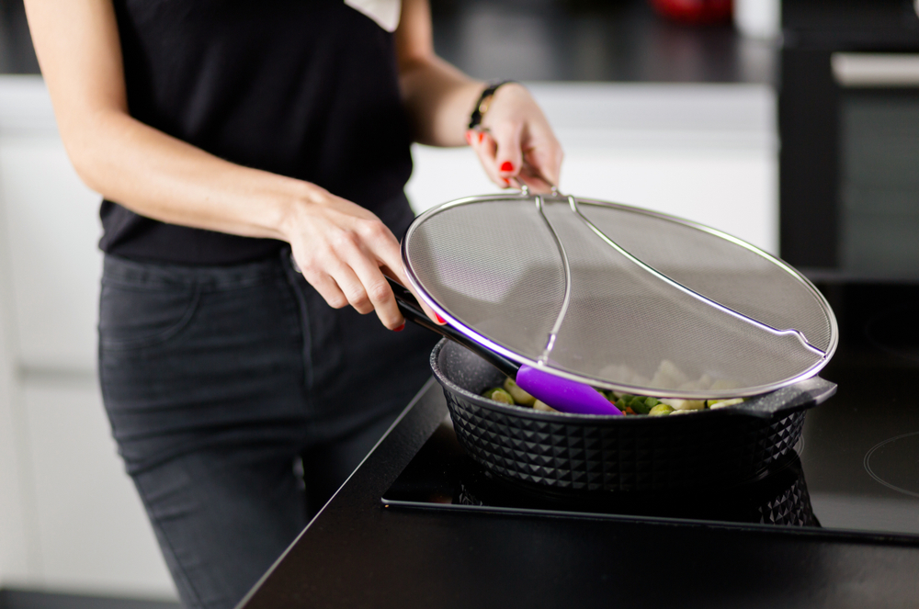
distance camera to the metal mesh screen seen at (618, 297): 36 in
